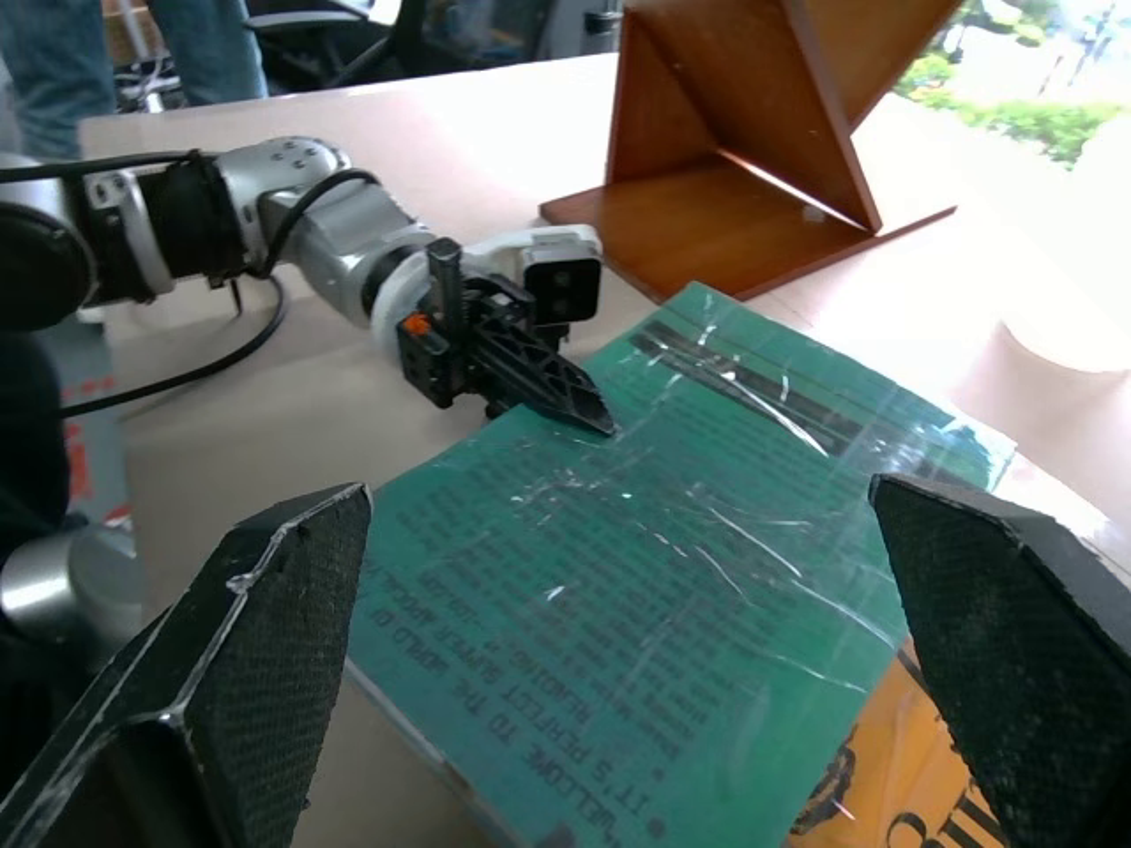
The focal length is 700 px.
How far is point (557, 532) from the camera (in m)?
0.23
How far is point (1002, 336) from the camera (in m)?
0.41
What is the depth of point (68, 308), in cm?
30.4
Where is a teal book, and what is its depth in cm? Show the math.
Location: (638, 628)
Endpoints: (441, 455), (863, 704)
Size in the image = √((863 - 441)² + (704 - 455)²) = 490 px
Physical size ≈ 15.6 cm
Depth = focal length · physical size / size in the image = 700 · 15.6 / 490 = 22.3 cm
